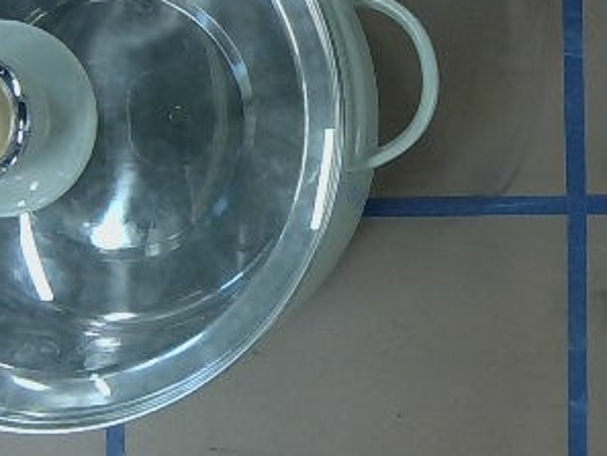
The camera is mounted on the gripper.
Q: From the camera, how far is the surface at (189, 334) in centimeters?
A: 38.2 cm
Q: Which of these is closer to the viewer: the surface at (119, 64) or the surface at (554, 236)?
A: The surface at (119, 64)
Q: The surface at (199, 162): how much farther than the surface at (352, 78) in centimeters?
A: 6.2 cm
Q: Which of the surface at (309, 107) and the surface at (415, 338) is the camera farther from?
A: The surface at (415, 338)
